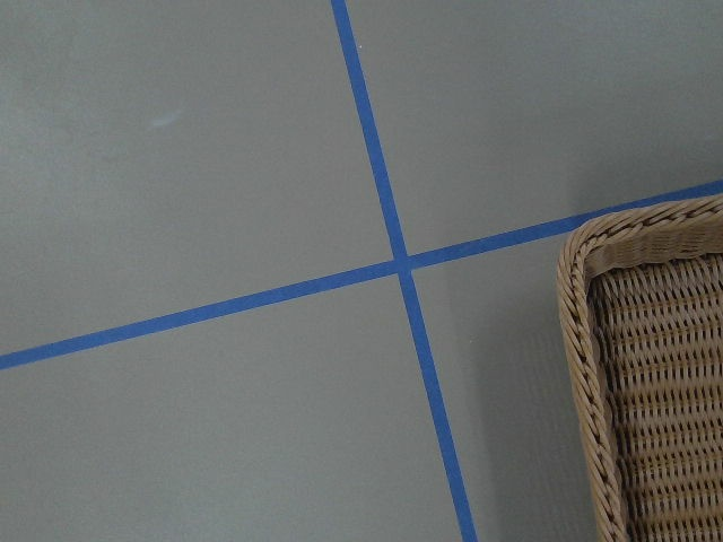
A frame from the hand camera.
Depth to the spot at pixel (461, 33), please.
Options: 39.2 centimetres | 72.7 centimetres
39.2 centimetres
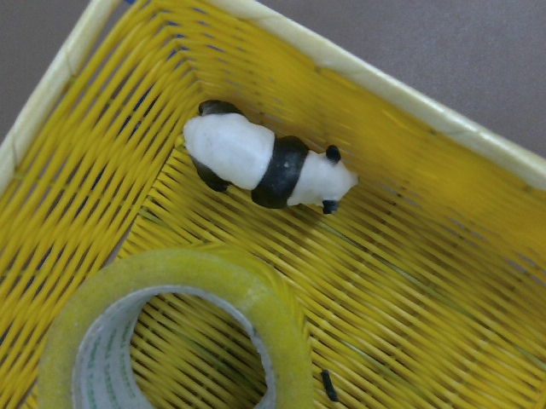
Depth to the spot at pixel (245, 149), please.
Options: 17.2 centimetres | 35.7 centimetres
17.2 centimetres
